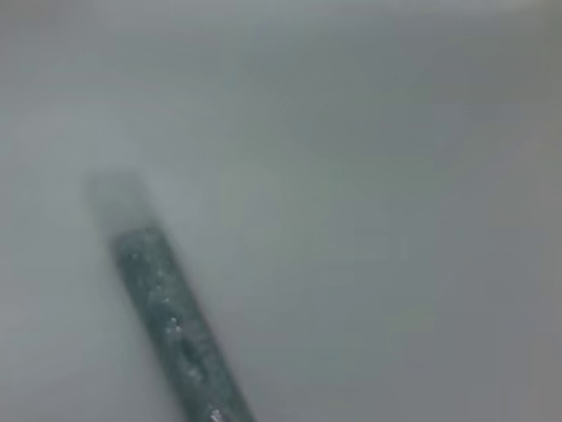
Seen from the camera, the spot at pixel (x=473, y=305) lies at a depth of 0.25 meters.
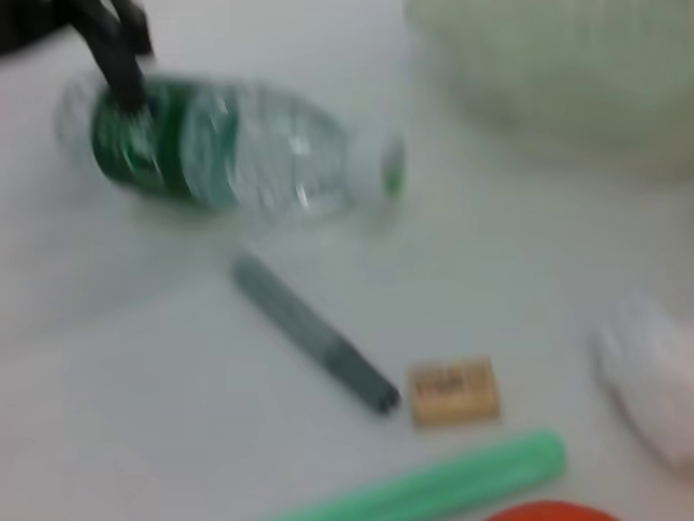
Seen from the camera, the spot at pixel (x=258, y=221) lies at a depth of 0.45 meters.
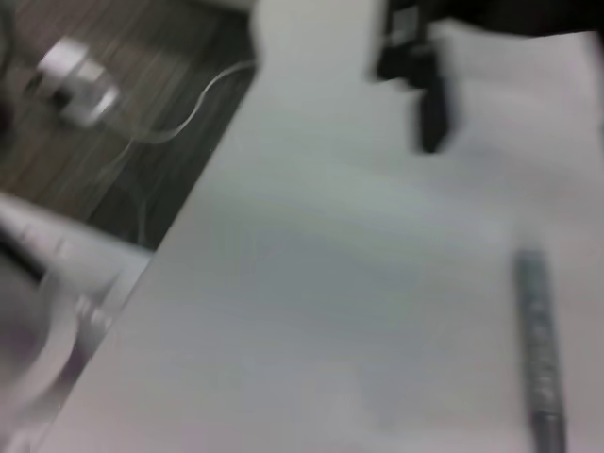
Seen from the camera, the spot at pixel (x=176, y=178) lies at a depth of 1.15 meters.
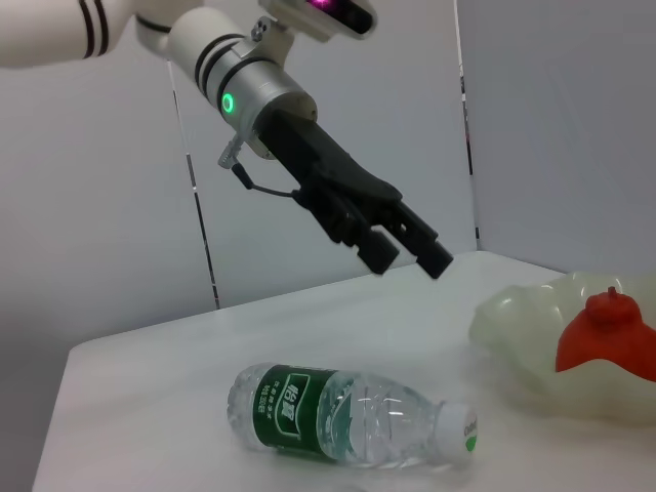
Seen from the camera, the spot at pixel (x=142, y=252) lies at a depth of 0.84 meters.
